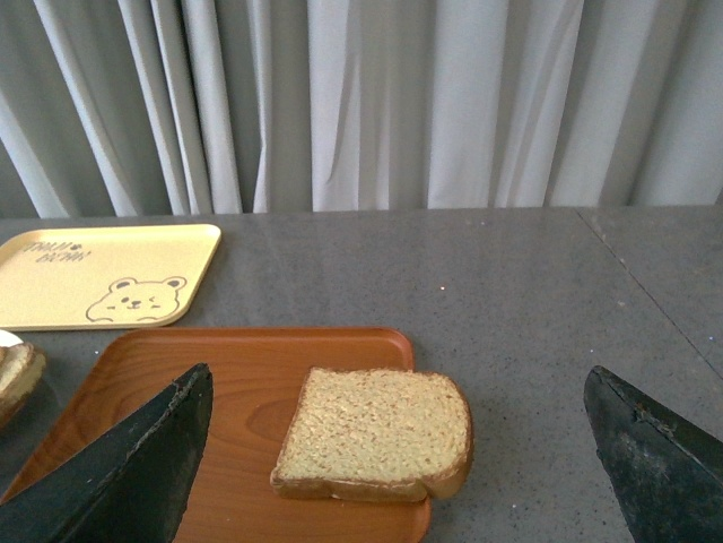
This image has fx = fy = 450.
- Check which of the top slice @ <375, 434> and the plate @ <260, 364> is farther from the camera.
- That's the plate.
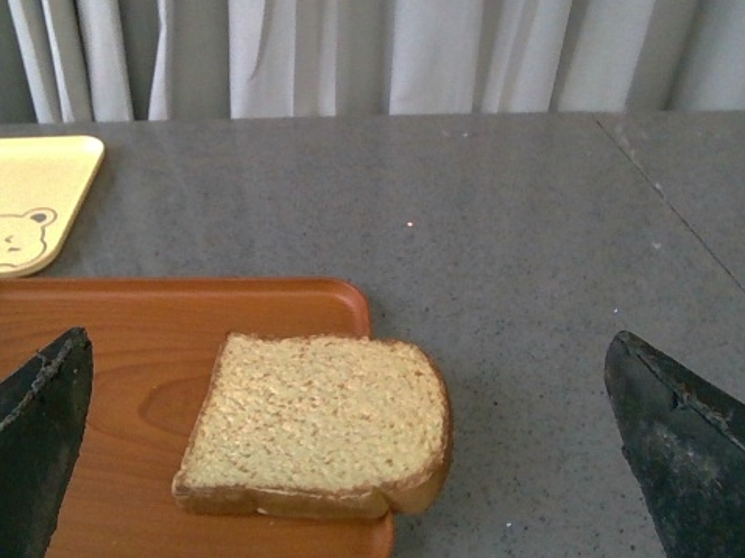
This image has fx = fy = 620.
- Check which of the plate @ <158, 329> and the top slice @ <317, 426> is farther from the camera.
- That's the plate.
